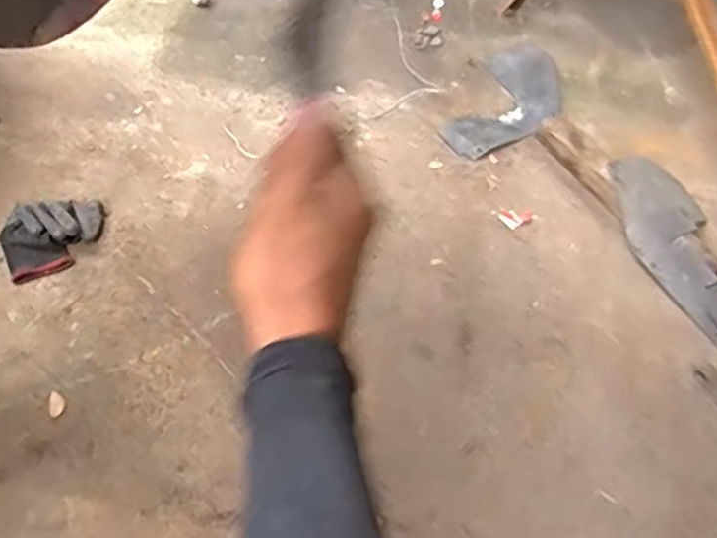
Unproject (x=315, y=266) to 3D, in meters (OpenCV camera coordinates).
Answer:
(-0.021, -0.002, 0.358)

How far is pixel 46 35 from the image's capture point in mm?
415

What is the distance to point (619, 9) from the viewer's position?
1474mm

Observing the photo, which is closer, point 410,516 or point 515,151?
point 410,516

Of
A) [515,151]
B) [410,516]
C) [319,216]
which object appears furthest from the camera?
[515,151]

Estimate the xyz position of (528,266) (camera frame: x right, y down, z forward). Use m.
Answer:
(0.236, -0.009, 1.095)

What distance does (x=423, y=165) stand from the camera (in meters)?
1.174

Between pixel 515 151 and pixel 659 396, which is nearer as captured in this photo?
pixel 659 396

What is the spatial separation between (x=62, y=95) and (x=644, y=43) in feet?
3.458

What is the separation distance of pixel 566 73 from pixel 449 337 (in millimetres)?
627

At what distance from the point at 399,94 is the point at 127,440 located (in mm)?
699

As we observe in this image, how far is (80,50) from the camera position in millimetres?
1216

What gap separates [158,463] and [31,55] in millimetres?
716

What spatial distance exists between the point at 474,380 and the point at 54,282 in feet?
1.790

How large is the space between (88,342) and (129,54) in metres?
0.542

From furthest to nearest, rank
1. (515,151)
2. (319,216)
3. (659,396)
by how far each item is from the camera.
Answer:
(515,151), (659,396), (319,216)

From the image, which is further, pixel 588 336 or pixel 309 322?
pixel 588 336

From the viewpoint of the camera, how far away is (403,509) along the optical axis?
0.893 meters

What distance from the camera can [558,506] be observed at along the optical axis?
910 millimetres

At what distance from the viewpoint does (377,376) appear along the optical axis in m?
0.993

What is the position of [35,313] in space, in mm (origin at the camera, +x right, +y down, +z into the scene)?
(-404, 53, 950)

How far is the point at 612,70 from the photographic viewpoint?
1381 millimetres

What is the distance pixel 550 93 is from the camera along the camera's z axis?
1.289 meters
